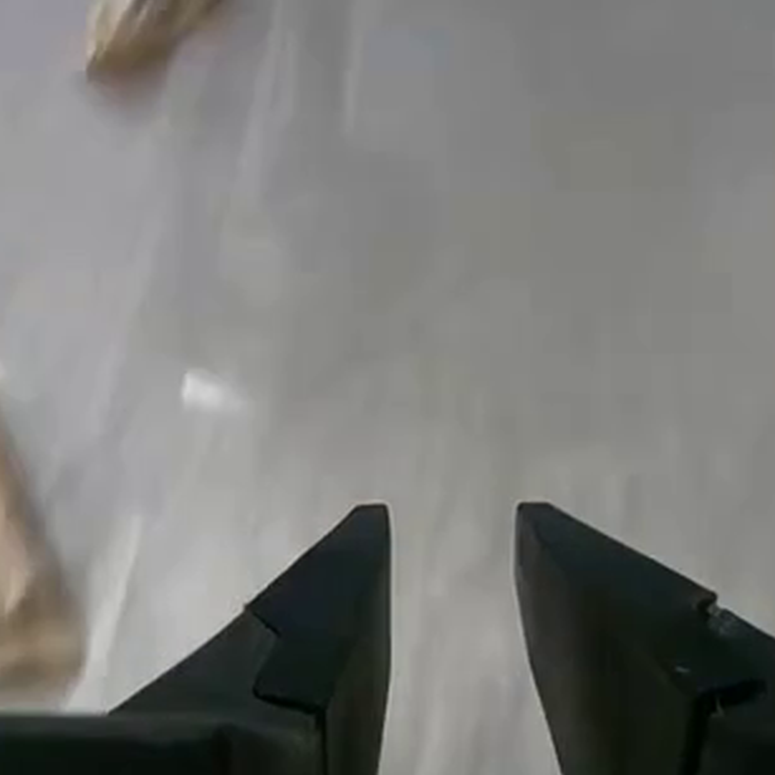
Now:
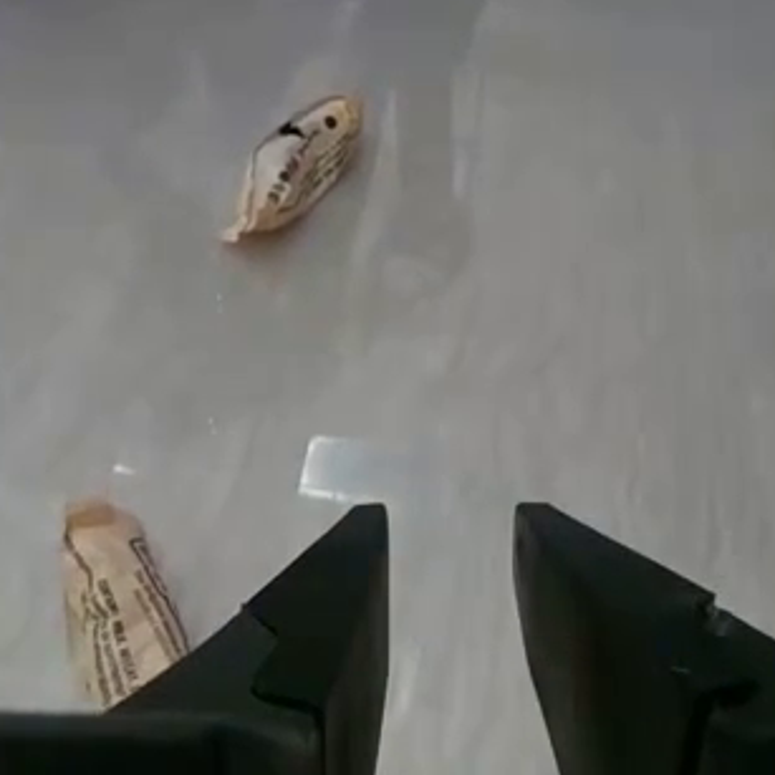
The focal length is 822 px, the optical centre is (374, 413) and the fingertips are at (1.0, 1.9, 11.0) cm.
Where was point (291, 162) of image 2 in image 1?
out of view
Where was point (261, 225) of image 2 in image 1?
[113, 55]
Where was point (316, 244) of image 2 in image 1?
[183, 85]
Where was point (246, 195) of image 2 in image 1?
[96, 17]
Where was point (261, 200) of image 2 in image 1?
[113, 24]
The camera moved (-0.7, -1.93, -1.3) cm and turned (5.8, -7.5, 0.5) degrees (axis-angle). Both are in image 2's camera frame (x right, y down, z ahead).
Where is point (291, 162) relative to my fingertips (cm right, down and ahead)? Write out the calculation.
In image 1: out of view, so can't triangulate
Depth ~ 28.7 cm
Right of the camera = (x - centre x) * depth / focal length = (291 - 374) * 28.7 / 822 = -2.9 cm
Down from the camera = (y - centre y) * depth / focal length = (162 - 413) * 28.7 / 822 = -8.8 cm
Offset = (right, down, depth) - fingertips = (-2.9, -8.8, 28.7) - (1.0, 1.9, 11.0) = (-3.9, -10.7, 17.7) cm
Is that point where the fingertips would close? no
